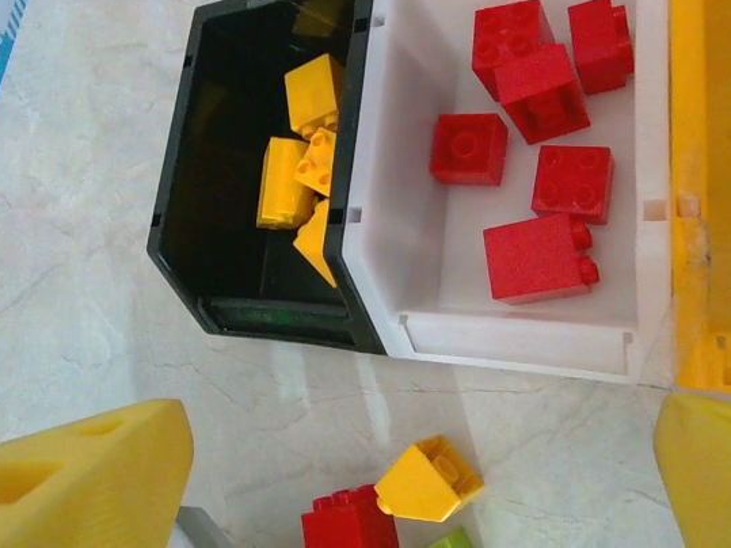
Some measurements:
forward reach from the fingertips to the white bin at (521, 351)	4.1 in
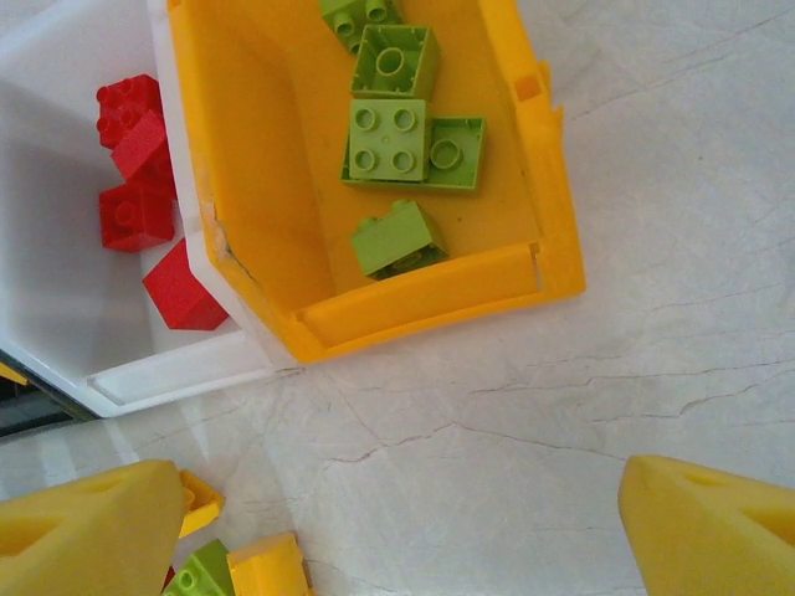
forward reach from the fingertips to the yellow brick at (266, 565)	2.8 in
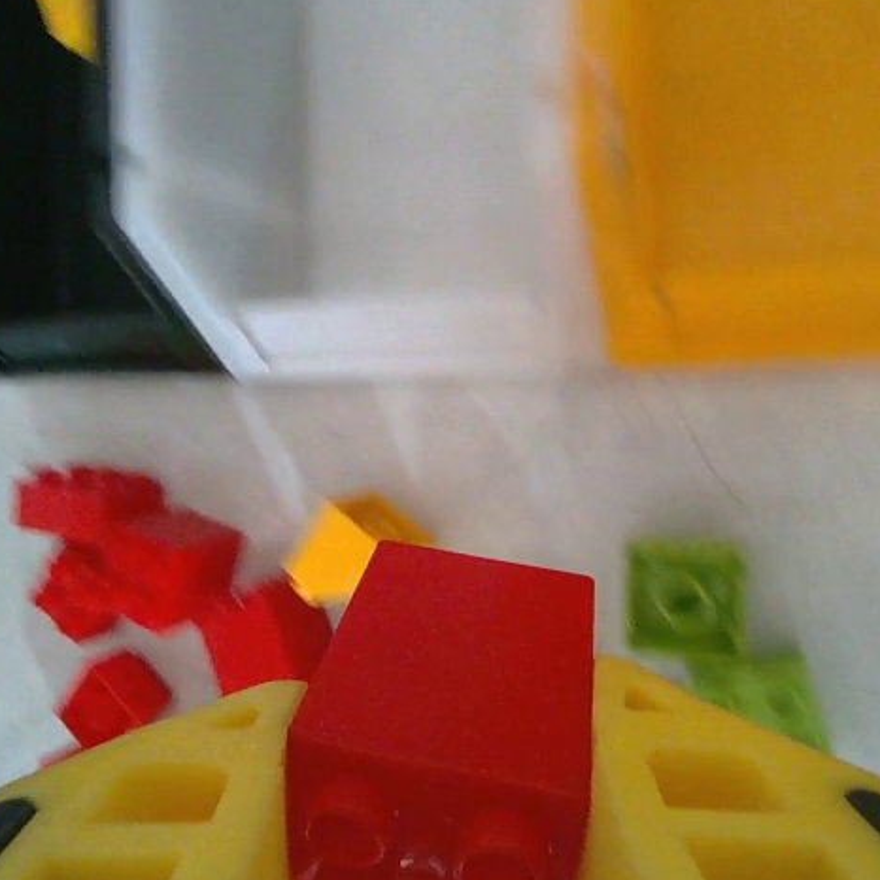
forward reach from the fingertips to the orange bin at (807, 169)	5.6 in
